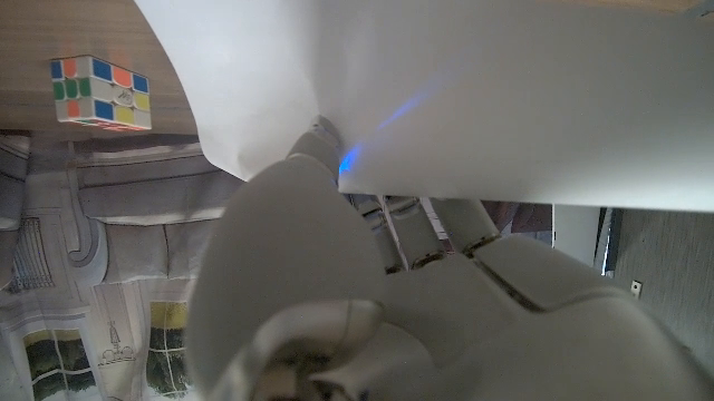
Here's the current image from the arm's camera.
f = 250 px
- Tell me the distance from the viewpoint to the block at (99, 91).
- ~25.3 centimetres
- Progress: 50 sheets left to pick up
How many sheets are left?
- There are 50 sheets left to pick up.
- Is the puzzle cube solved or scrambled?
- The puzzle cube is scrambled.
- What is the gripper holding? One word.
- Paper
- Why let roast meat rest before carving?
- Resting lets the juices settle back through the meat, so less is lost when it is cut.
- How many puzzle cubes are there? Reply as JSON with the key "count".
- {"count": 1}
